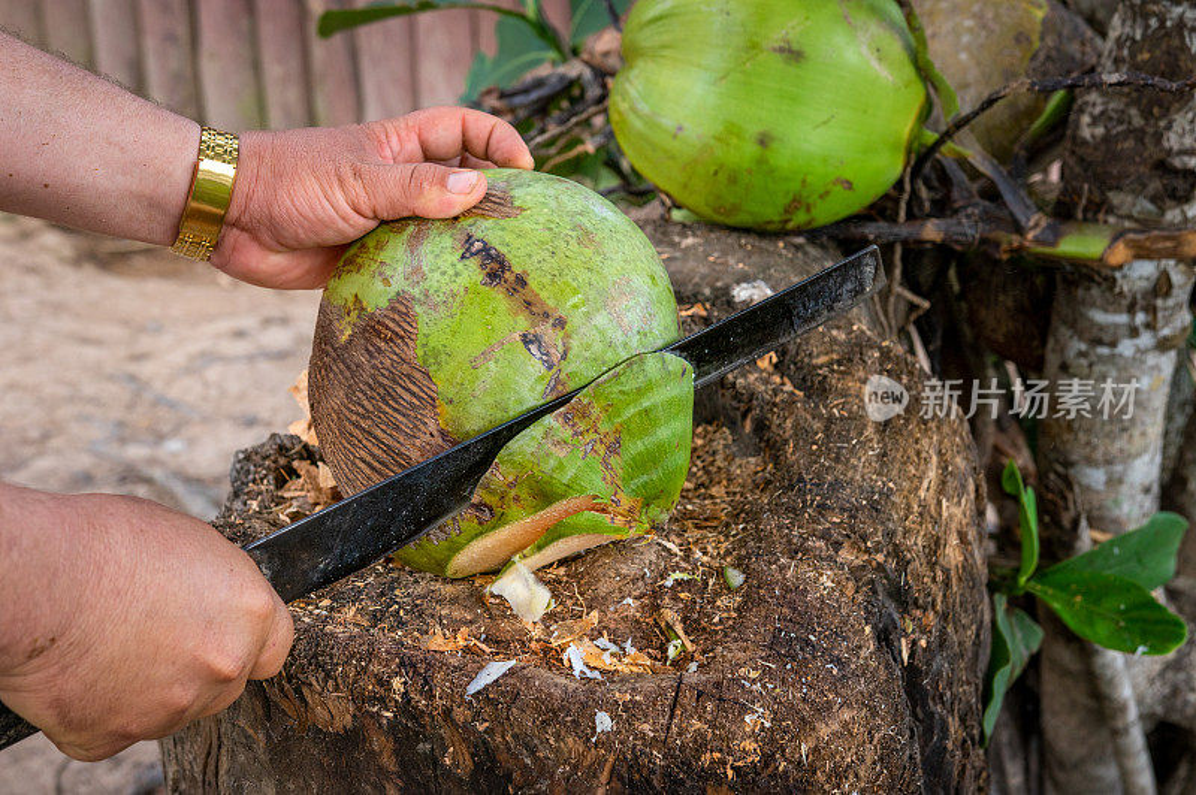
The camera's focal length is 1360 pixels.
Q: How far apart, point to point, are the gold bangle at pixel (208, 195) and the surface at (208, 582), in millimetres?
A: Around 267 millimetres, point to point.
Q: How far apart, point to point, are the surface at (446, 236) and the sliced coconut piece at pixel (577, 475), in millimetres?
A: Around 142 millimetres, point to point.
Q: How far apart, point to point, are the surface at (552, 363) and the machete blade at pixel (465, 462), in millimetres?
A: Around 66 millimetres, point to point.
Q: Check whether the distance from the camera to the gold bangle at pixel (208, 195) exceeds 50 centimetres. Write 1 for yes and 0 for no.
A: 1
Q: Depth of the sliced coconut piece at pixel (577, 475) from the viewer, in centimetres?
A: 68.9 centimetres, roughly.
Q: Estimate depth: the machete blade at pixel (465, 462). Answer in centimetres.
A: Looks like 68.1 centimetres.
